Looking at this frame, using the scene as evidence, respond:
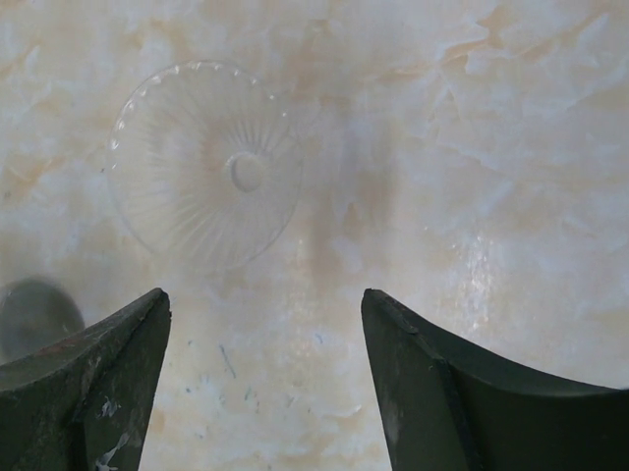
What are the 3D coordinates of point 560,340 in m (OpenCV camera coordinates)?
(0.137, 0.059, 0.247)

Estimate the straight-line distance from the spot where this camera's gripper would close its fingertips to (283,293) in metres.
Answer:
0.126

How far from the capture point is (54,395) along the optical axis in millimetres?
66

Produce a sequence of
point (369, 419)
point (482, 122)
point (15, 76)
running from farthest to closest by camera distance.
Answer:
point (15, 76), point (369, 419), point (482, 122)

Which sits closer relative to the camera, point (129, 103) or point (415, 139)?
point (415, 139)

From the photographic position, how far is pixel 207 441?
0.293m

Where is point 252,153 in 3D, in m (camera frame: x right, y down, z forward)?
(-0.040, -0.052, 0.267)

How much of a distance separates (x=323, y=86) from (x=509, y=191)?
0.398ft

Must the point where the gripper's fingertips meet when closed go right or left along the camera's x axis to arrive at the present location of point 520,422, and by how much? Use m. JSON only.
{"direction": "right", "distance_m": 0.044}

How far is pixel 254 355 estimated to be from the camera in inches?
11.04

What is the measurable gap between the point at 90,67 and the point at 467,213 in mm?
264

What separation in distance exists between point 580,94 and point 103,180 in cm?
29.4

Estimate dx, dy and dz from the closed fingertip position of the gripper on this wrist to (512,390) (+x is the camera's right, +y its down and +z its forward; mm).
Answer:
(46, 2, -82)

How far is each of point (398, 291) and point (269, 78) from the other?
152 mm

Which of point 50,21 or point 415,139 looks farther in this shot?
point 50,21

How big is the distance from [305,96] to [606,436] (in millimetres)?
237

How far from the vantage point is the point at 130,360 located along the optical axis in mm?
101

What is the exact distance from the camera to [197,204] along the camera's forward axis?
27.7 cm

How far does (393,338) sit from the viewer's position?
0.377ft

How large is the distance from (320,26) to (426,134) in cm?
8.9

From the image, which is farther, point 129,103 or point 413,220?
point 129,103

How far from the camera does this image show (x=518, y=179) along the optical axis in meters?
0.243

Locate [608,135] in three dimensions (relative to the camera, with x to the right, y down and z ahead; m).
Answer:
(0.153, -0.052, 0.233)

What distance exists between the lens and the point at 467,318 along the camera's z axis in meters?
0.255

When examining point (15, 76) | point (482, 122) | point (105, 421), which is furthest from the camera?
point (15, 76)

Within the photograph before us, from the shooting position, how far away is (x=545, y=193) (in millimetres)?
241

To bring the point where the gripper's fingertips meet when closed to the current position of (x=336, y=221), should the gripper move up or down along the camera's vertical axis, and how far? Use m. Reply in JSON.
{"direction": "up", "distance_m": 0.030}
